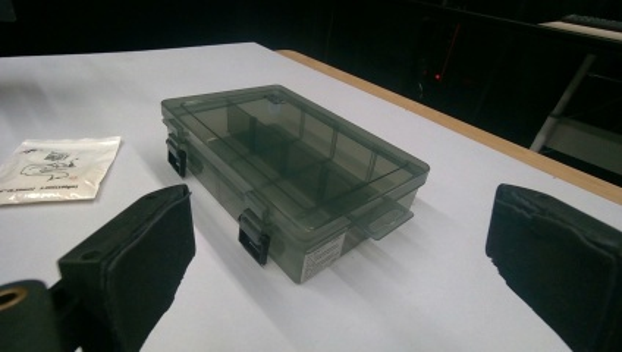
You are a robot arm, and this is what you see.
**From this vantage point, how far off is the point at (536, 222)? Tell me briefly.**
Estimated at 2.8 in.

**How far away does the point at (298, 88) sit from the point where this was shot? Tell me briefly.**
Maybe 19.4 in.

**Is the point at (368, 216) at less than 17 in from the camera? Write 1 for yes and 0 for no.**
1

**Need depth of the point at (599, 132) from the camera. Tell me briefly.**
Looks like 51.7 in.

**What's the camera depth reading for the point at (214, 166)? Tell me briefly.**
9.0 in from the camera.

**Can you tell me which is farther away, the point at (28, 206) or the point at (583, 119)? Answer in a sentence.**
The point at (583, 119) is the more distant one.

